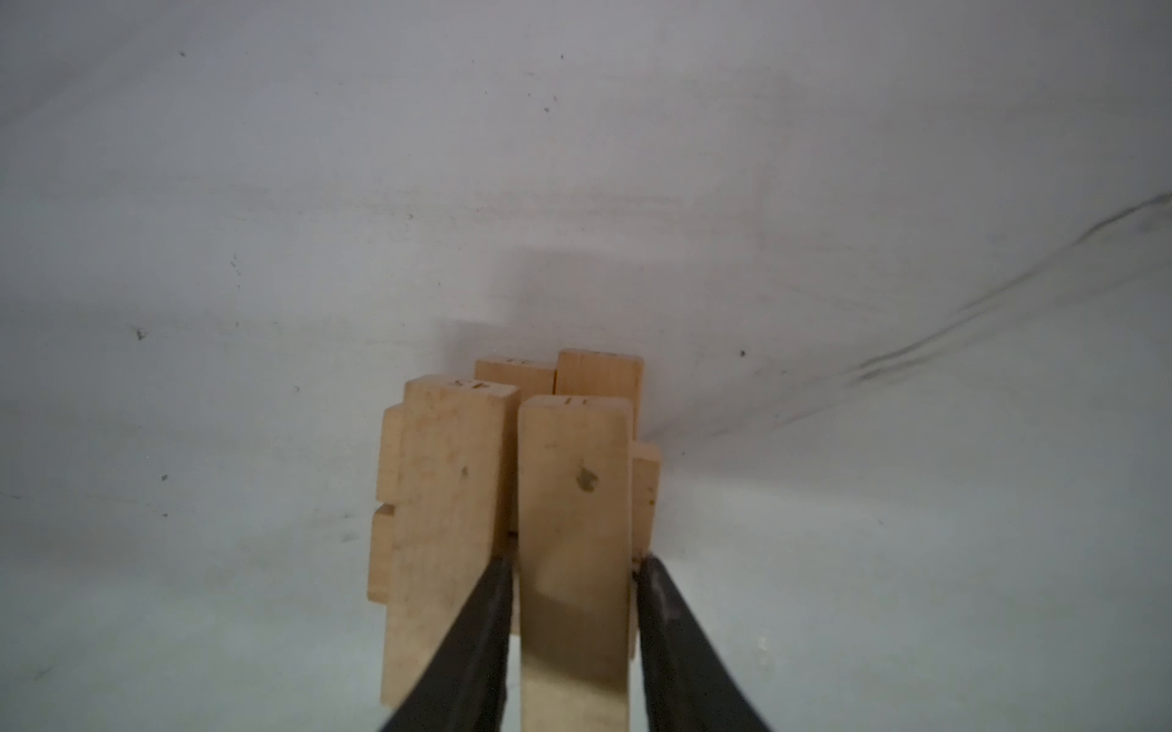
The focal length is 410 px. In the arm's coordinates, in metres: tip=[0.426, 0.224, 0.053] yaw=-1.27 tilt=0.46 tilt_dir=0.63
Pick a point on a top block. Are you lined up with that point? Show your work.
Top block: pixel (573, 481)
Going straight down, the gripper lands at: (568, 581)
Error right in the image ≈ 0.002 m
Error up in the image ≈ 0.024 m
Image right, in the arm's axes = (cos(yaw), sin(yaw)) = (cos(-1.27), sin(-1.27)) = (0.296, -0.955)
Image up, in the arm's axes = (-sin(yaw), cos(yaw)) = (0.955, 0.296)
Move = error right × image right + error up × image up = 0.002 × (0.296, -0.955) + 0.024 × (0.955, 0.296) = (0.024, 0.005) m
Target = tip + move = (0.426, 0.224) + (0.024, 0.005) = (0.450, 0.229) m
Length of the move = √(0.024² + 0.005²) = 0.025 m
Lined up (within 0.02 m)? 0.025 ≥ 0.02, so no
